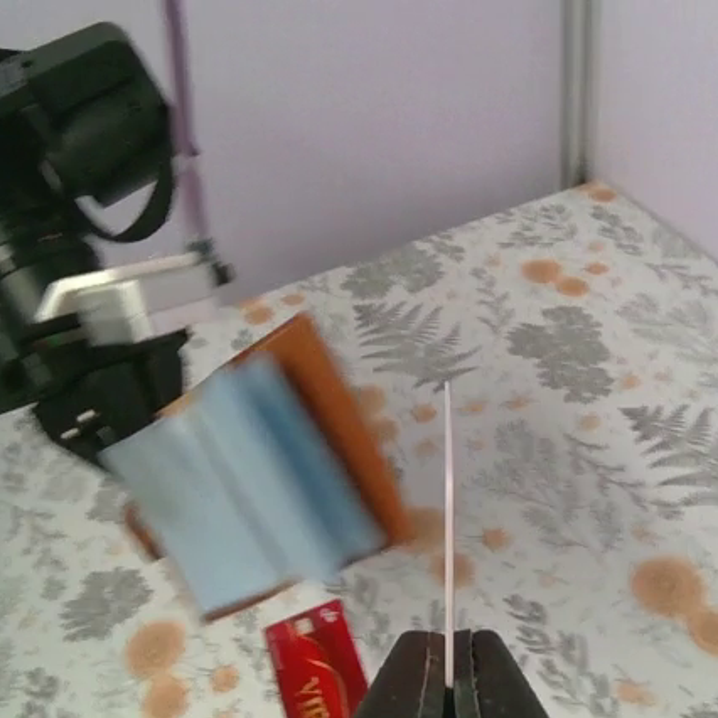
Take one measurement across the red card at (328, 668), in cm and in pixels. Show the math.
Real span ~ 5.1 cm
Opposite edges: (278, 685), (357, 660)
Apparent span = sqrt((357 - 278)**2 + (685 - 660)**2) = 83 px
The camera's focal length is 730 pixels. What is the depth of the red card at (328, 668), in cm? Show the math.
Depth = focal length * real span / apparent span = 730 * 5.1 / 83 = 44.9 cm
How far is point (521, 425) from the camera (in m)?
0.586
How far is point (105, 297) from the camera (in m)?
0.284
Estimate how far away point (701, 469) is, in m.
0.538
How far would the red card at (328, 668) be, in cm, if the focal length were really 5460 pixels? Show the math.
Depth = focal length * real span / apparent span = 5460 * 5.1 / 83 = 335.5 cm
